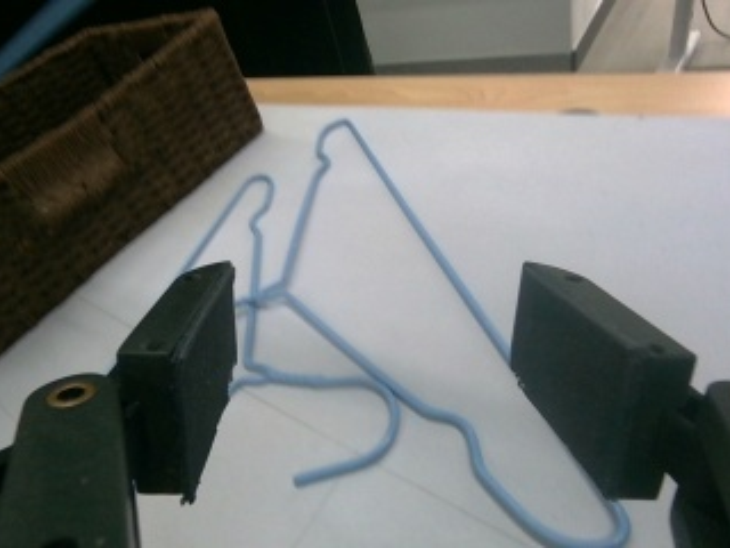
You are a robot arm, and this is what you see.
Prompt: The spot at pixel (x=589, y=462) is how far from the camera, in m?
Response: 0.081 m.

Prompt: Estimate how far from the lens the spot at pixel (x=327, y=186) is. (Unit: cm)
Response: 40.1 cm.

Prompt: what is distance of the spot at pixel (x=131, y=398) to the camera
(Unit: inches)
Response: 2.6 in.

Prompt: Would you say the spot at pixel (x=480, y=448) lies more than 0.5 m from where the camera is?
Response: No.

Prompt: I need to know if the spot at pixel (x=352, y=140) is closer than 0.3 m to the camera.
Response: No.

